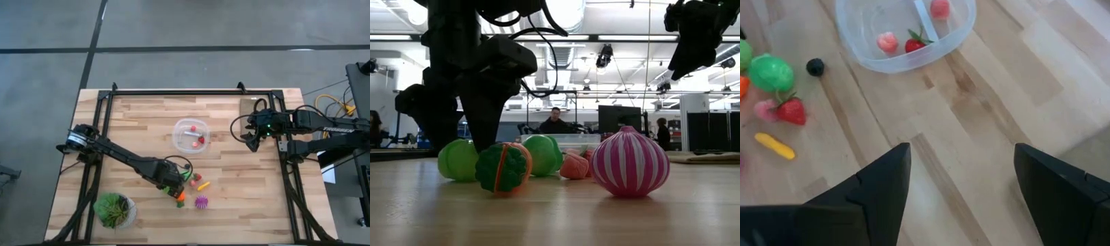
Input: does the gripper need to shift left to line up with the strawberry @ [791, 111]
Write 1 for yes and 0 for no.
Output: 1
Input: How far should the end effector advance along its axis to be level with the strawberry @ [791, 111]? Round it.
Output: about 19cm
